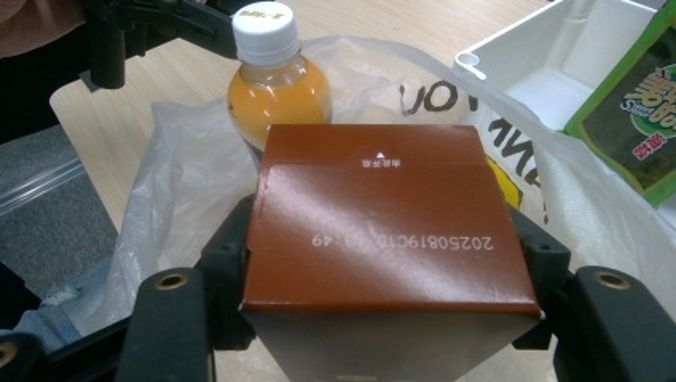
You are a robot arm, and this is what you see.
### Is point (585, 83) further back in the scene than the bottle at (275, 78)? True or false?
true

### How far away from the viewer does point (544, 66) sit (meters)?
0.381 meters

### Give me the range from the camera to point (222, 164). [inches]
11.6 inches

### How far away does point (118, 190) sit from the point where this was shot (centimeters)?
31.7 centimeters

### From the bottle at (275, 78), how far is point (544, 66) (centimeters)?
34.4 centimeters

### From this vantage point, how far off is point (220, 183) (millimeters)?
290 millimeters

